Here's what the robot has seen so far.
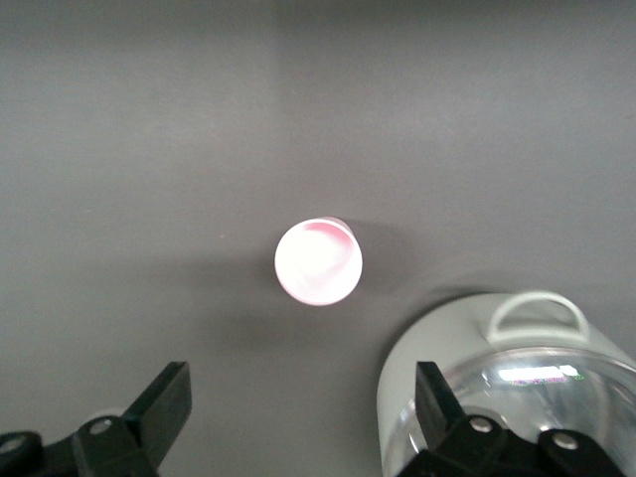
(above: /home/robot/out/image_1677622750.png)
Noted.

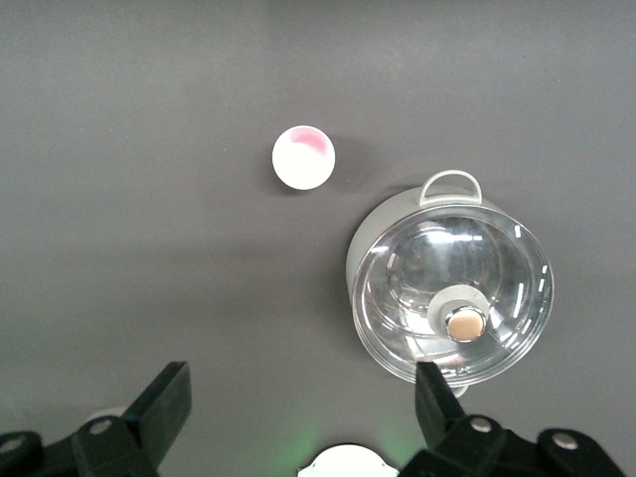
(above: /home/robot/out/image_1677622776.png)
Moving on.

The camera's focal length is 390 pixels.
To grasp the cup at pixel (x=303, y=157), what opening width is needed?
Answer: 8.1 cm.
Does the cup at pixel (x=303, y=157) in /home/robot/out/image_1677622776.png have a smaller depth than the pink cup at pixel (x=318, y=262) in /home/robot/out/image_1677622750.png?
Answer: No.
